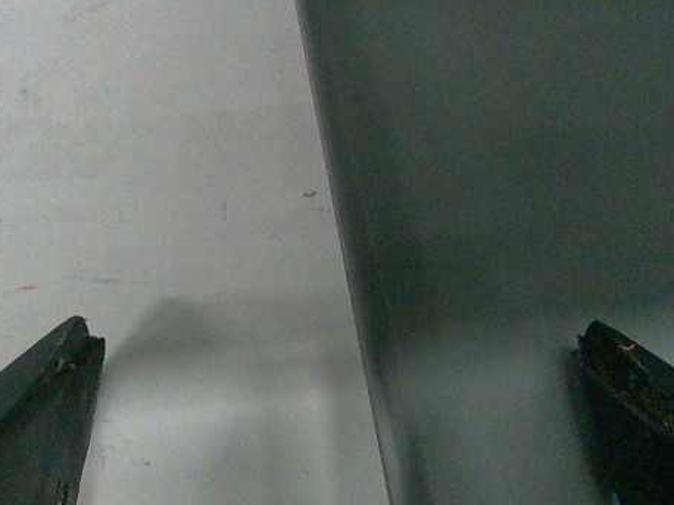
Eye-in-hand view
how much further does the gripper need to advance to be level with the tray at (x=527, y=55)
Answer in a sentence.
Moving straight along its axis, the tool tip reaches the level of the tray at (x=527, y=55) after 0.076 meters.

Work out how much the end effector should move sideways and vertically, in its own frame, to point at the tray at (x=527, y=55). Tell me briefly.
The gripper should go 0.054 meters right and 0.027 meters up.

